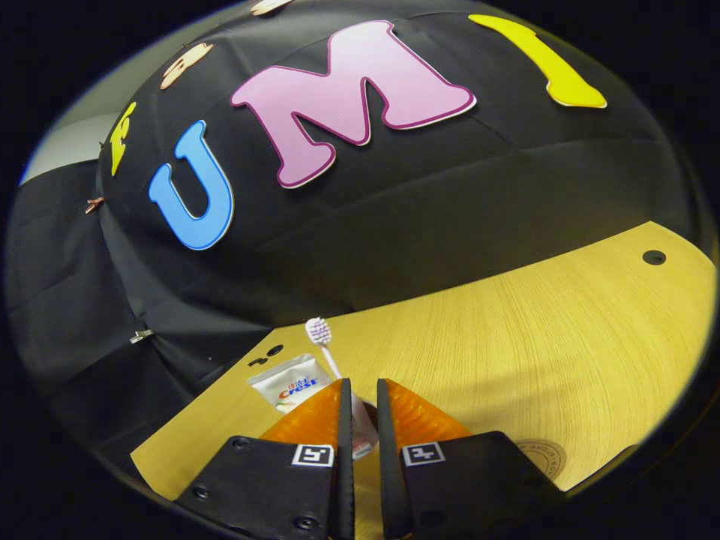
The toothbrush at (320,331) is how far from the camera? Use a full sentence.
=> The camera's distance to the toothbrush at (320,331) comes out to 14 centimeters.
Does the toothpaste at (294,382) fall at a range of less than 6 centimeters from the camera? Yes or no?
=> No
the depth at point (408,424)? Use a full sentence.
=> The depth at point (408,424) is 9 centimeters.
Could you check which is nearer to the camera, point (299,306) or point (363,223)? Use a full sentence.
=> Between point (363,223) and point (299,306), the nearer to the camera turns out to be point (363,223).
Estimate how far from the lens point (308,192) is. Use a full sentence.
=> Point (308,192) is at a depth of 41 centimeters.
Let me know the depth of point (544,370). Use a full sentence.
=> The depth at point (544,370) is 16 centimeters.
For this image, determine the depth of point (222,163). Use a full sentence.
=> The camera's distance to point (222,163) comes out to 40 centimeters.
